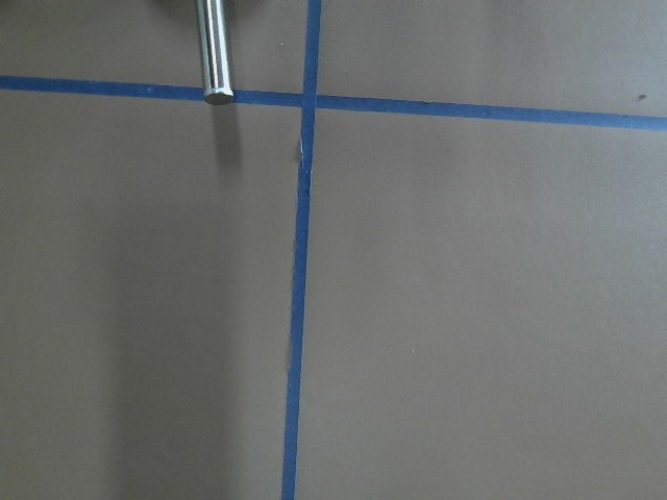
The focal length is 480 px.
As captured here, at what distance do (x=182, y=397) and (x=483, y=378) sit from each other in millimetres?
229

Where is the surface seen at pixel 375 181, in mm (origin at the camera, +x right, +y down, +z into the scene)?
(31, -51, 366)

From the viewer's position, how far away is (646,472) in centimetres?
37.8

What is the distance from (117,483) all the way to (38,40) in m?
0.335

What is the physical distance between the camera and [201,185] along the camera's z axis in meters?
0.360

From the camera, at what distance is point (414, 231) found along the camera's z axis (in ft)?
1.206

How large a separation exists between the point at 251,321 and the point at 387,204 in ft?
0.444

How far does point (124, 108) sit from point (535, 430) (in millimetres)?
396

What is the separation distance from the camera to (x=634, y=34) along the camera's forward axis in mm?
375

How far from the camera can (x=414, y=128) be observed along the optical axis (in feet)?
1.204

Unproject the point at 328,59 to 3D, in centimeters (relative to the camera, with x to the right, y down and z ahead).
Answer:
(-0.5, -14.2, 36.4)

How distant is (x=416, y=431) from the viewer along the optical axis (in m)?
0.369

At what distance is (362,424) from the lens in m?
0.367

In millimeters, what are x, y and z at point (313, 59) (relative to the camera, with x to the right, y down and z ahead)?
(-16, -142, 363)

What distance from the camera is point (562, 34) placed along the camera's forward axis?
37.2 centimetres

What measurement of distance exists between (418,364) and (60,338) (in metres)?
0.268

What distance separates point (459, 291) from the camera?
0.370 metres

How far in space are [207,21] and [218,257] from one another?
161 mm
